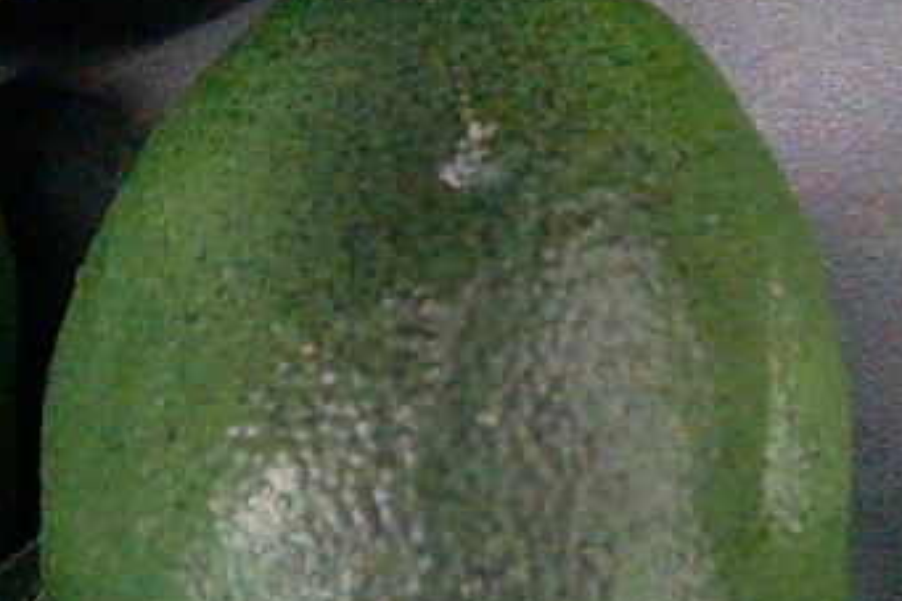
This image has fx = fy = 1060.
The side offset from the fingertips to the avocado at (445,419) works out to 0.3 in to the left.
As shown by the wrist cam, the gripper reaches the avocado at (445,419) in aim by moving up.
The avocado at (445,419) has a depth from the camera of 2.3 in.
